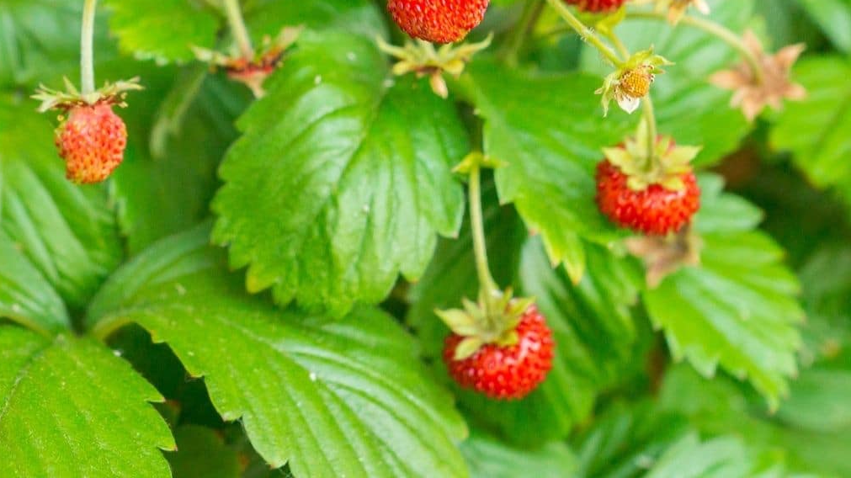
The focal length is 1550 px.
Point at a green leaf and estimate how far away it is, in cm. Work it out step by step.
Location: (340, 177)
Endpoints: (285, 302), (382, 56)
Apparent size = sqrt((382 - 285)**2 + (302 - 56)**2) = 264 px
True size ~ 3.3 cm
Distance from the camera = focal length * true size / apparent size = 1550 * 3.3 / 264 = 19.4 cm
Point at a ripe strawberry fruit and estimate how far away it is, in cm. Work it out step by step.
Location: (506, 361)
Endpoints: (452, 378), (553, 345)
Apparent size = sqrt((553 - 452)**2 + (378 - 345)**2) = 106 px
True size ~ 1.3 cm
Distance from the camera = focal length * true size / apparent size = 1550 * 1.3 / 106 = 19.0 cm
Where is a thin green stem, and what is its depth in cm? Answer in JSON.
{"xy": [89, 22], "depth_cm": 18.3}
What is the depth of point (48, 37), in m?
0.25
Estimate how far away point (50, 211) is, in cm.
21.9
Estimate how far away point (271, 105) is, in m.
0.20
